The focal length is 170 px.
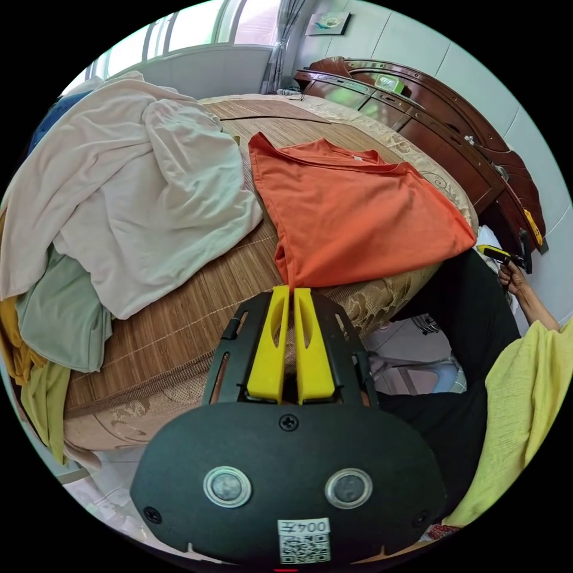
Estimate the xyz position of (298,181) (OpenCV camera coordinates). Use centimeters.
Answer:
(1.8, -19.2, 25.8)

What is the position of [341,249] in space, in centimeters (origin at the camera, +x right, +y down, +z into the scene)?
(6.6, -5.2, 19.9)

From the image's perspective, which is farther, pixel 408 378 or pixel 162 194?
pixel 408 378

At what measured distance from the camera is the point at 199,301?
0.538ft

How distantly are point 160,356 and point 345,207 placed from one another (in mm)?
323

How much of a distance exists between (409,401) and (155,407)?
368mm

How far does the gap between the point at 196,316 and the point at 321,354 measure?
0.137 m

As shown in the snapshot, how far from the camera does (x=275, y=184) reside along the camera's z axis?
243 mm

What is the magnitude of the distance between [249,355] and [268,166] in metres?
0.319

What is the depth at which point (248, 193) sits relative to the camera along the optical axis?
8.50 inches

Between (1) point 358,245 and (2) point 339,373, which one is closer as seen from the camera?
(2) point 339,373

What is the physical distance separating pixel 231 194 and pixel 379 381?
3.137 feet

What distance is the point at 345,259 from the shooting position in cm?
20.0

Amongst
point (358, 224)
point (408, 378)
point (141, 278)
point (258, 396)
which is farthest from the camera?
point (408, 378)

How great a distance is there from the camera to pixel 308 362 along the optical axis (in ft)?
0.238

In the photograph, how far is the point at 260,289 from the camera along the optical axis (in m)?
0.182

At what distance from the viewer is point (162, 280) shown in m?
0.158

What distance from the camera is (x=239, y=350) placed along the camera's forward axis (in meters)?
0.075

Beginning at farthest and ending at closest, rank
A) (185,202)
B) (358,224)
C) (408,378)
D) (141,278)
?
(408,378) → (358,224) → (185,202) → (141,278)

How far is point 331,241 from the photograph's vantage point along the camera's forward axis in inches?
8.21

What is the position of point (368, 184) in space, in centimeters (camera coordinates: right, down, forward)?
(17.4, -23.2, 29.6)

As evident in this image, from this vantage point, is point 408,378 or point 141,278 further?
point 408,378
